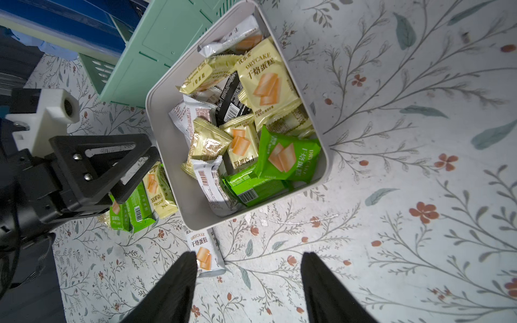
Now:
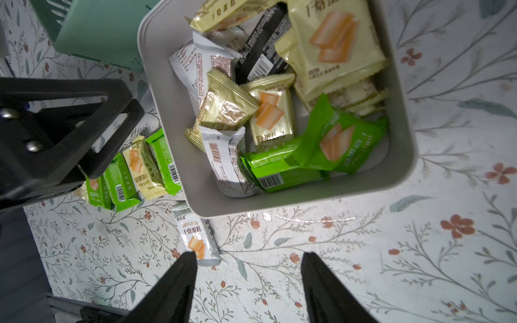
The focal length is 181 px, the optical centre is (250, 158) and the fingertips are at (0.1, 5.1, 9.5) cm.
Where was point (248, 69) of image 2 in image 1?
[223, 113]
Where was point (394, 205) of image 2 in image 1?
[368, 199]
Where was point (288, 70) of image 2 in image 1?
[251, 111]
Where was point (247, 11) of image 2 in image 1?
[217, 77]
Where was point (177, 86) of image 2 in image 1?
[175, 133]
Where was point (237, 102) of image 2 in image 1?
[215, 138]
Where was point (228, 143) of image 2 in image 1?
[211, 168]
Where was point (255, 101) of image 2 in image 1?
[229, 136]
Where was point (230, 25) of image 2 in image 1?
[209, 86]
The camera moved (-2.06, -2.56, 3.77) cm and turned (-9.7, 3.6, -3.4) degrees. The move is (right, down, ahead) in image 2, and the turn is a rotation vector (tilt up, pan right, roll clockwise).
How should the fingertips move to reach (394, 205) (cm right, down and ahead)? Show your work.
In image 1: (368, 199)
Lens distortion: small
Corrected for the turn = (368, 199) rotated by (9.7, -3.6, 3.4) degrees = (348, 173)
Disparity in x = 348 - 394 = -46 px
Pixels from centre = 348 - 250 = 98 px
Depth = (focal length · move right - pixels from centre · move ahead) / disparity = (181 · (-2.06) - 98 · 3.77) / (-46) = (-372.86 - 369.46) / (-46) = -742.32 / (-46) = 16.1 cm
Right of the camera ≈ 12.8 cm
Down from the camera ≈ 3.9 cm
From the fingertips = (right, down, depth) - fingertips = (12.8, 3.9, 16.1) - (0.1, 5.1, 9.5) = (12.7, -1.2, 6.6) cm
Between the fingers? no
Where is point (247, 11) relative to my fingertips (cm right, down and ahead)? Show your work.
In image 1: (217, 77)
Lens distortion: small, but non-square pixels can throw off triangulation
Depth by eye ≈ 14.9 cm
Right of the camera ≈ -0.2 cm
Down from the camera ≈ -11.3 cm
From the fingertips = (right, down, depth) - fingertips = (-0.2, -11.3, 14.9) - (0.1, 5.1, 9.5) = (-0.3, -16.4, 5.4) cm
Between the fingers? no
